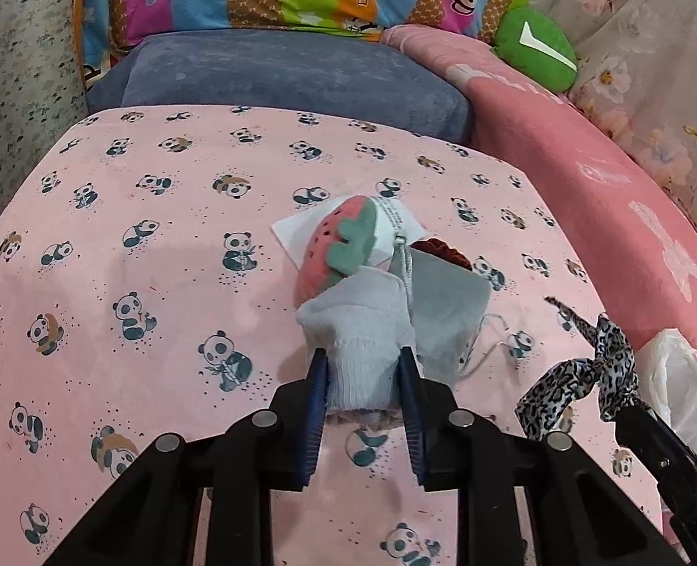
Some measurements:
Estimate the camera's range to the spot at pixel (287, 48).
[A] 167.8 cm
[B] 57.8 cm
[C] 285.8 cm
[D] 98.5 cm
[B] 57.8 cm
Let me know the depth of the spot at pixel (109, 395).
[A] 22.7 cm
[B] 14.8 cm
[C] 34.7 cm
[B] 14.8 cm
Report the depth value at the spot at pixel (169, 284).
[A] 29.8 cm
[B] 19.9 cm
[B] 19.9 cm
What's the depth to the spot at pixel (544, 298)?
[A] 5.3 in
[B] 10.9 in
[B] 10.9 in
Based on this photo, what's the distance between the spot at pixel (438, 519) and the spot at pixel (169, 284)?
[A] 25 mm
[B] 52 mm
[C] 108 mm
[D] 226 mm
[D] 226 mm
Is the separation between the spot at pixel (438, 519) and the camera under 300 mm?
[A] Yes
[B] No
[A] Yes
